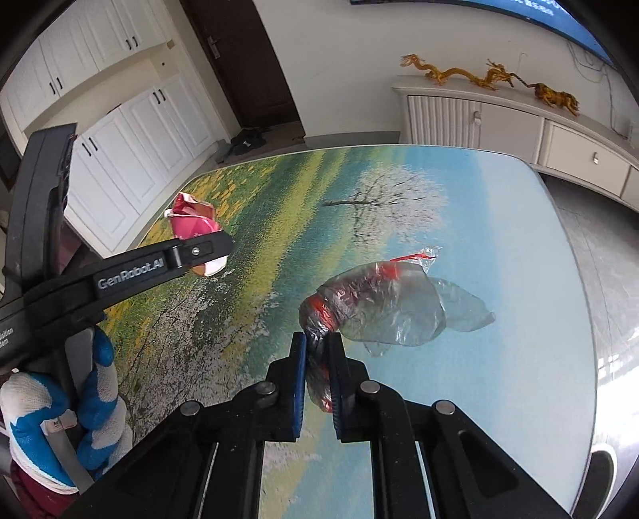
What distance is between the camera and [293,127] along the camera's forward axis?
175.9cm

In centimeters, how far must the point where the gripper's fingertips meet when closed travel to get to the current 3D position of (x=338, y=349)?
3.2

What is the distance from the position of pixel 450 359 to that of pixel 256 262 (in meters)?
0.173

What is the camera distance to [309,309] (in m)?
0.127

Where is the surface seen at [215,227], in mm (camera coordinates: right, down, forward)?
(-71, -36, 161)

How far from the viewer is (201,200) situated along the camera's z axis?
34.2 cm

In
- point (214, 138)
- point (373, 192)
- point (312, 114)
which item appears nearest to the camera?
point (373, 192)

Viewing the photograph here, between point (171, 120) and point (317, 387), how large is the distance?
7.331 ft

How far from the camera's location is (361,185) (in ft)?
0.785

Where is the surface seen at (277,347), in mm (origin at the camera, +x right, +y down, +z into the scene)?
(-26, 48, 161)

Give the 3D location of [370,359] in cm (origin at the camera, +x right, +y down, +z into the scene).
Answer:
(3.2, 4.9, 13.9)

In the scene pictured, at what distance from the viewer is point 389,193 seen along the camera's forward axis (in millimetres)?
221

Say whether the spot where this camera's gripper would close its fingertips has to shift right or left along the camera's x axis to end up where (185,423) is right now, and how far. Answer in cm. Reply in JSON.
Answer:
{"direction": "left", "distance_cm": 3.9}

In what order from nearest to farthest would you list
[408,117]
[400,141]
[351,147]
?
[351,147] < [408,117] < [400,141]

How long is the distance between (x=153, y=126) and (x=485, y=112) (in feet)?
6.918

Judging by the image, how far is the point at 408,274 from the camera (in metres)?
0.134

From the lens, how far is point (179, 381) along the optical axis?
0.166 meters

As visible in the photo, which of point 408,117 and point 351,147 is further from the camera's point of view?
point 408,117

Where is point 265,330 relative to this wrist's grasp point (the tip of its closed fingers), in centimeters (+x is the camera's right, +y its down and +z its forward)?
(-3.7, 0.2, 4.3)

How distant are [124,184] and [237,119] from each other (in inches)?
49.87

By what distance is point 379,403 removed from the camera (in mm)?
66

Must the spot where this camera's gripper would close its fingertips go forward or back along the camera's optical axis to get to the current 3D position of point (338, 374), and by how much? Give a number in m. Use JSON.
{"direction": "back", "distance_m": 0.046}

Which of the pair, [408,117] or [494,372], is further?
[408,117]

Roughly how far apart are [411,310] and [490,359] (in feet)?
0.206

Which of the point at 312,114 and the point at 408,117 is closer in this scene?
the point at 408,117

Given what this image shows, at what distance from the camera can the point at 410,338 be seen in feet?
0.388

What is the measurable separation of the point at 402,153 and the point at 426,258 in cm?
16.5
